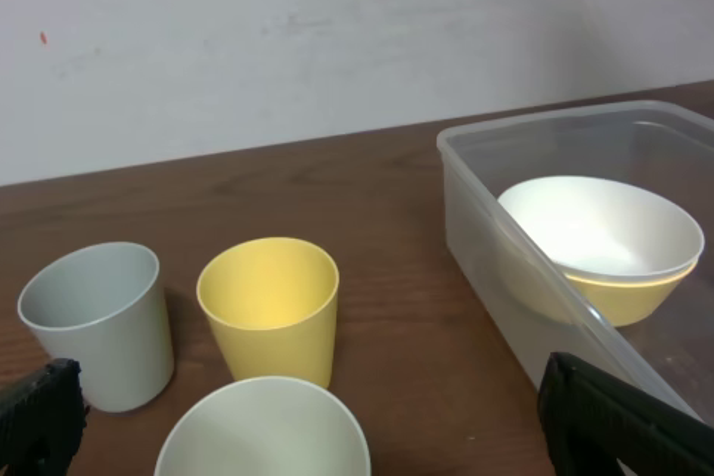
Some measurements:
sideways move to the yellow cup at (266, 286): 2.2 cm to the left
forward gap from the jaw tips along the tool axis to the yellow cup at (266, 286): 17.8 cm
left or right from the jaws to the pale round plastic cup at (99, 301): left
fingertip approach offset of the pale round plastic cup at (99, 301): 18.0 cm
